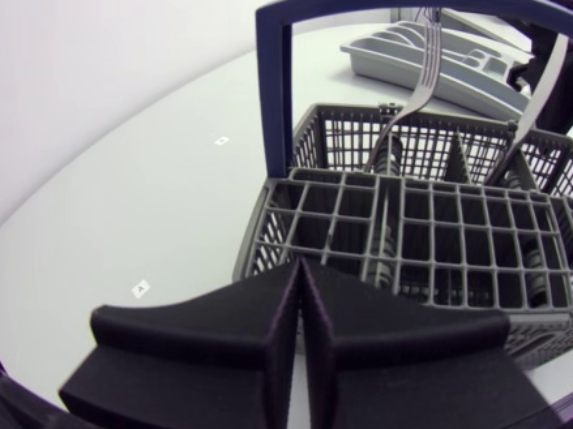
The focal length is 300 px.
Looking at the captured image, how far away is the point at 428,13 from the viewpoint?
1.074 metres

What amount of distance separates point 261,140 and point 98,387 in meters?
0.381

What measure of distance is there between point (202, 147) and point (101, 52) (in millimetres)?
311

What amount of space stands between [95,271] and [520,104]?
649 millimetres

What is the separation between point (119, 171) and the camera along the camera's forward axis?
39.9 centimetres

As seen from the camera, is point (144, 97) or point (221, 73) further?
point (221, 73)

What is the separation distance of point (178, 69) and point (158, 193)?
14.63 inches

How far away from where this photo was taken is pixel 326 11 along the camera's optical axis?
10.7 centimetres

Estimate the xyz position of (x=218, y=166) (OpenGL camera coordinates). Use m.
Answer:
(-0.087, 0.061, -0.367)

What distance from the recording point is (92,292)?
0.262m

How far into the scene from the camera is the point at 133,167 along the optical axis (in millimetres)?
398

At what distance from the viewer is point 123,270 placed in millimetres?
278

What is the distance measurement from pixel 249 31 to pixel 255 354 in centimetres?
79.2

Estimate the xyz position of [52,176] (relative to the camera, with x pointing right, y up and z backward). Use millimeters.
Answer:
(-461, 61, -445)

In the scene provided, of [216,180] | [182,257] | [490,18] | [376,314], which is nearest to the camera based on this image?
[376,314]

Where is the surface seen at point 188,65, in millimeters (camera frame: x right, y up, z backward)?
(-226, 331, -582)

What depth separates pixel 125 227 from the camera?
0.318 meters

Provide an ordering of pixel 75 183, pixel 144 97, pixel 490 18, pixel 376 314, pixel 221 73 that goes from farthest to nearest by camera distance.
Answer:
pixel 490 18 → pixel 221 73 → pixel 144 97 → pixel 75 183 → pixel 376 314

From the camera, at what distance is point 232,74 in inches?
22.38

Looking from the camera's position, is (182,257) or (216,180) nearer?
(182,257)

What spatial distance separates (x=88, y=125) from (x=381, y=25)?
84.9 centimetres

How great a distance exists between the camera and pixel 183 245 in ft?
0.952

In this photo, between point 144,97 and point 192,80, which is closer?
point 144,97
